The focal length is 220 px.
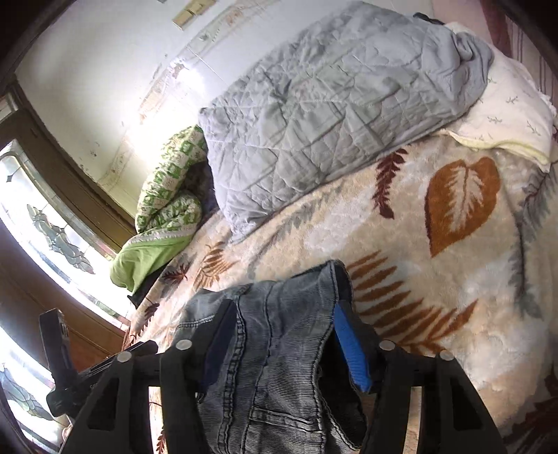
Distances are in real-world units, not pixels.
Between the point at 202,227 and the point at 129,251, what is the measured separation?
258 millimetres

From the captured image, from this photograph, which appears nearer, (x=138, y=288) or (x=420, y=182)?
(x=420, y=182)

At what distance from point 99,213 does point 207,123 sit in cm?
93.7

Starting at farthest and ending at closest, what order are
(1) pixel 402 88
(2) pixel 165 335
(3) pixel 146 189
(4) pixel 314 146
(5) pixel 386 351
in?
(3) pixel 146 189 → (2) pixel 165 335 → (4) pixel 314 146 → (1) pixel 402 88 → (5) pixel 386 351

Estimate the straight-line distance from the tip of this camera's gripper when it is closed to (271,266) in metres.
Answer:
0.21

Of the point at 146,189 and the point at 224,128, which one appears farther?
the point at 146,189

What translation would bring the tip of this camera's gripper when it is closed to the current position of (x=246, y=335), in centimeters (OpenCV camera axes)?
(-3.7, 5.0, 6.7)

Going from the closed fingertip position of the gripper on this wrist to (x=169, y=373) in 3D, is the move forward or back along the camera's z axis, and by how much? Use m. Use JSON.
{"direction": "back", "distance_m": 0.072}

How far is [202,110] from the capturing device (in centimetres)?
48.2

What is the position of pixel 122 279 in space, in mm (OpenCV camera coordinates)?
(-556, 114, 586)

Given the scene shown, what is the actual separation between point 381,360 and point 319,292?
114mm

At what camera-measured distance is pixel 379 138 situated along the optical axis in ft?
0.90

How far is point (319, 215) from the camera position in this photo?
0.33 m

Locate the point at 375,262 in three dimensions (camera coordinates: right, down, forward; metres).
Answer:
(0.103, 0.018, 0.223)

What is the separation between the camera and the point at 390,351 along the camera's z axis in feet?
0.23

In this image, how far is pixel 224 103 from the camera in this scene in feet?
1.38

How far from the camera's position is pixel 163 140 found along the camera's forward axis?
0.78 m

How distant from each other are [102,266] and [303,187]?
1.10 meters

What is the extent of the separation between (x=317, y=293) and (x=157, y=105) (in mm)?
976

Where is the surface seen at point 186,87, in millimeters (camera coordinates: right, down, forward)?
(-376, -620, 605)

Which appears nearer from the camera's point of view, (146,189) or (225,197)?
(225,197)

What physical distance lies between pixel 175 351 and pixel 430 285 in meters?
0.20

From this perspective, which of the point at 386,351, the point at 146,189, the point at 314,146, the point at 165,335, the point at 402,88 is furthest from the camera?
the point at 146,189

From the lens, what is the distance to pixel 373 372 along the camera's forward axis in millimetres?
62

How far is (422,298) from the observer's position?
0.535ft

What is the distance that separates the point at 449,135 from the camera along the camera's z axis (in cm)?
23.6

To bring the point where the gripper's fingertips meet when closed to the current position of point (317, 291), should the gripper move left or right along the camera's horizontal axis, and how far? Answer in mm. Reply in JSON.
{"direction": "right", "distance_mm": 30}
